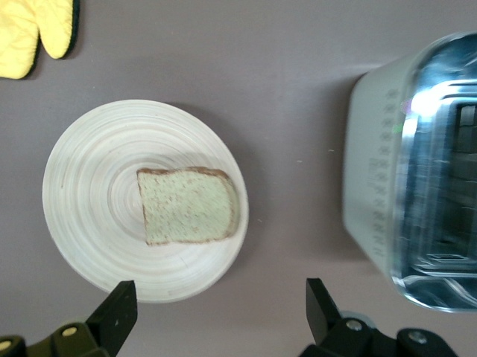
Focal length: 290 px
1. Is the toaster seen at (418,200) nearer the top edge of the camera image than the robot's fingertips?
yes
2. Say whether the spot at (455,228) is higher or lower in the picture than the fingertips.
higher
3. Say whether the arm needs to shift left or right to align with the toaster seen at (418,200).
right
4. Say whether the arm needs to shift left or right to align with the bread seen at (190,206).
left
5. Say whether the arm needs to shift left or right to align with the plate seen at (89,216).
left
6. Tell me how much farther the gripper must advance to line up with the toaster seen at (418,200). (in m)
~0.090 m
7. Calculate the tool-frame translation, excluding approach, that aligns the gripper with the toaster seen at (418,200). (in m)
right 0.168 m / up 0.031 m
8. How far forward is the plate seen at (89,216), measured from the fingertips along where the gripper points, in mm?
~285 mm
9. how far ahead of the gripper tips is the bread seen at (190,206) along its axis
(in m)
~0.254 m
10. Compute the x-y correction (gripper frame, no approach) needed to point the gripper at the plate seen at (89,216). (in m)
left 0.221 m / down 0.030 m
